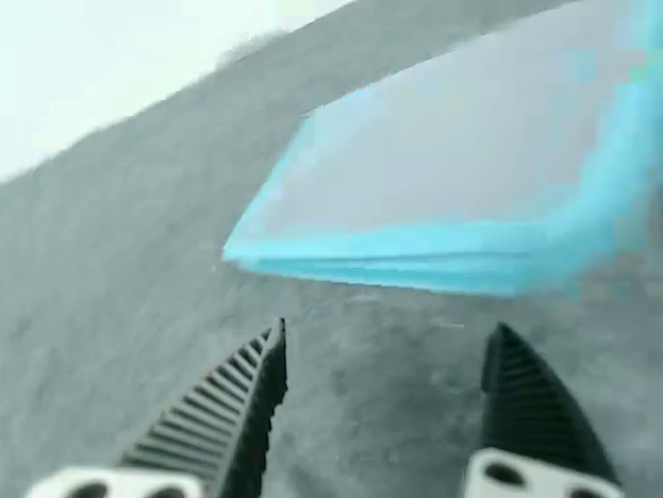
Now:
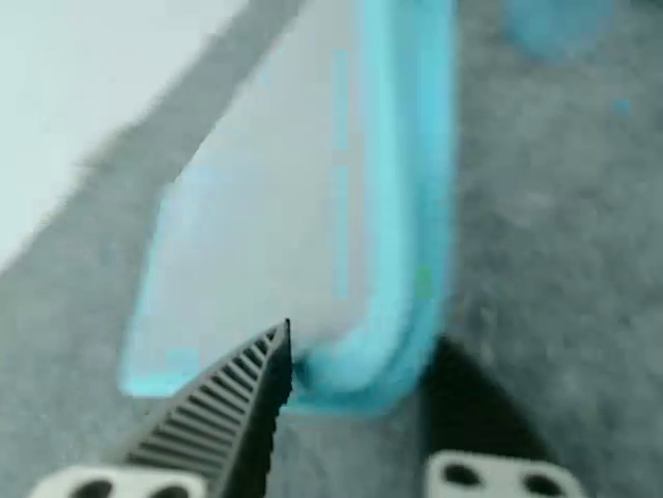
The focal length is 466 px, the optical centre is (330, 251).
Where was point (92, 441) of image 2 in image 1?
[170, 312]
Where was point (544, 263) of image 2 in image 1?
[651, 324]
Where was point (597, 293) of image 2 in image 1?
out of view
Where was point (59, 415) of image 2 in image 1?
[142, 278]
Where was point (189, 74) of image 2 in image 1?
[347, 15]
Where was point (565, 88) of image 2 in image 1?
out of view
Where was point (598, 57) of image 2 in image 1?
out of view
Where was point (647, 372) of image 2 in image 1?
out of view
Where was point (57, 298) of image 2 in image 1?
[162, 174]
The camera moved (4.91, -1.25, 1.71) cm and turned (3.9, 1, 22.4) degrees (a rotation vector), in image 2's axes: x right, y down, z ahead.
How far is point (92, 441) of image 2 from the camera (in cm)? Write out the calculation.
In image 1: (170, 312)
Lens distortion: small
Without the rotation = (170, 312) rotated by (-3.9, -1, -22.4) degrees = (201, 404)
Parallax in x = 201 - 92 = 109 px
Pixels from centre = 201 - 330 = -129 px
Depth = (focal length · move right - pixels from centre · move ahead) / parallax = (466 · 4.91 - (-129) · 1.71) / 109 = (2288.06 - (-220.59)) / 109 = 2508.65 / 109 = 23.0 cm
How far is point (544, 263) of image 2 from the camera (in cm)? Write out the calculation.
In image 1: (651, 324)
Lens distortion: small
Without the rotation = (651, 324) rotated by (-3.9, -1, -22.4) degrees = (650, 229)
Parallax in x = 650 - 544 = 106 px
Pixels from centre = 650 - 330 = 320 px
Depth = (focal length · move right - pixels from centre · move ahead) / parallax = (466 · 4.91 - 320 · 1.71) / 106 = (2288.06 - 547.2) / 106 = 1740.86 / 106 = 16.4 cm
